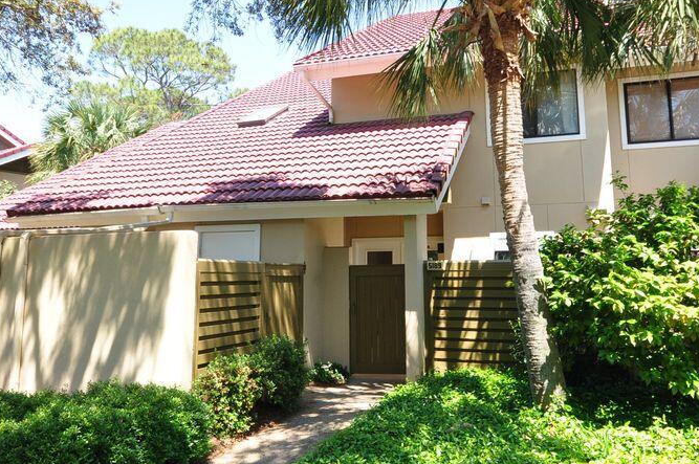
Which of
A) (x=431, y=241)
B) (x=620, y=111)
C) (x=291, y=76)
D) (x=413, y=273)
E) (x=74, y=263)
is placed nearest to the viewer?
(x=74, y=263)

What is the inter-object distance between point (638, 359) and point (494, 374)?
2580 millimetres

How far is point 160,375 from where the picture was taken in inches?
299

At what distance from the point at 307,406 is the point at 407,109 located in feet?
15.8

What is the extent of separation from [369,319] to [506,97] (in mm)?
5372

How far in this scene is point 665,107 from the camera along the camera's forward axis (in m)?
11.5

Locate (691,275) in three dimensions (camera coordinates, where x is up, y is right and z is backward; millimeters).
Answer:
(-473, 3691, -6277)

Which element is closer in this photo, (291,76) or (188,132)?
(188,132)

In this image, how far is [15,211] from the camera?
38.7 feet

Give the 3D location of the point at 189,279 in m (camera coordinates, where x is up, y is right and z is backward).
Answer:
(-0.57, -1.97, -7.57)

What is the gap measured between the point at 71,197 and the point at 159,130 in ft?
16.3

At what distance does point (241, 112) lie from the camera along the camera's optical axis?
52.9ft

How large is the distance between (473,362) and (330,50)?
681 cm

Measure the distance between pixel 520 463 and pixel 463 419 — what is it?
128 cm

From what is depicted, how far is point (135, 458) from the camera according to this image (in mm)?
5911

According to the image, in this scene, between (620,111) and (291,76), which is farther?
(291,76)

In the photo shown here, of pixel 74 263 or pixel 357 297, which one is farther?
pixel 357 297

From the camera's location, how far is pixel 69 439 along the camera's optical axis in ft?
18.6

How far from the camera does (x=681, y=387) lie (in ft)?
20.3

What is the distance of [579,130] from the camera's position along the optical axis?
11.6 m

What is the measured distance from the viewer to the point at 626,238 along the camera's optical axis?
677 centimetres

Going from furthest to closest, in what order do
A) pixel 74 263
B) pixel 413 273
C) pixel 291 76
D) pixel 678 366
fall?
pixel 291 76
pixel 413 273
pixel 74 263
pixel 678 366

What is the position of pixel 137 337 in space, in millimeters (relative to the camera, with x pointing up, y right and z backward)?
(-1309, -2646, -7780)
